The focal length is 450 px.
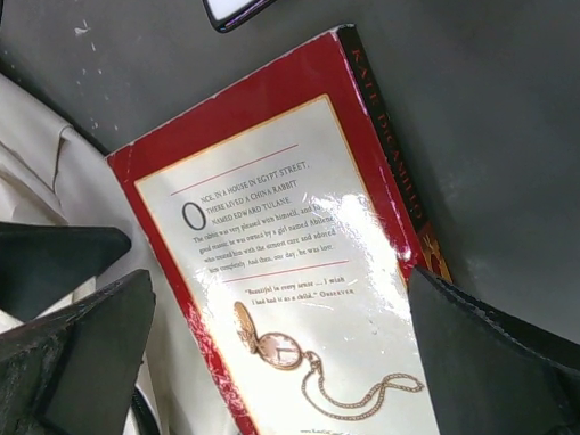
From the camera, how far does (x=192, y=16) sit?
175mm

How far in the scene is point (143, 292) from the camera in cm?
13.6

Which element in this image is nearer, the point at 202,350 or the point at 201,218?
the point at 201,218

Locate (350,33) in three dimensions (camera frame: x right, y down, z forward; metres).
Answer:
(0.019, -0.057, 0.137)

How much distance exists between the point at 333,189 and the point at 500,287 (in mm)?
65

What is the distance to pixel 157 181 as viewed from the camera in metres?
0.20

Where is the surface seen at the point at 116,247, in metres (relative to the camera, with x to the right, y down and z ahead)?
(-0.091, 0.016, 0.235)

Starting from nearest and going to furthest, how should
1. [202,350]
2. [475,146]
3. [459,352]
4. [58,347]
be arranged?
1. [58,347]
2. [459,352]
3. [475,146]
4. [202,350]

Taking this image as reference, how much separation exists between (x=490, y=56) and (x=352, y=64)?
3.9 cm

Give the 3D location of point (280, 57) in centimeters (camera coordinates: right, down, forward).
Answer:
(-0.3, -5.2, 14.4)

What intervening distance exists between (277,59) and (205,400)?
194mm

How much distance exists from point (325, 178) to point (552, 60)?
73mm

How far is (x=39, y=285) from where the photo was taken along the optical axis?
0.766 ft

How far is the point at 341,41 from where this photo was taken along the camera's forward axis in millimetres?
132

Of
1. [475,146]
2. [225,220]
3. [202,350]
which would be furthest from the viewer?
[202,350]

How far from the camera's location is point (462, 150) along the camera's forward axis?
136 millimetres

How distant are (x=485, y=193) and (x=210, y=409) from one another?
7.80 inches

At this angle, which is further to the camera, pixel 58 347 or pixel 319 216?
pixel 319 216

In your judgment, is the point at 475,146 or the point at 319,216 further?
the point at 319,216

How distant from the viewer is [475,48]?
122 millimetres

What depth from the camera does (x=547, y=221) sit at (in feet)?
0.43

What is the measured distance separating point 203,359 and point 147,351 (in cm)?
3.2

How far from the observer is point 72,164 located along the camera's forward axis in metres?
0.25
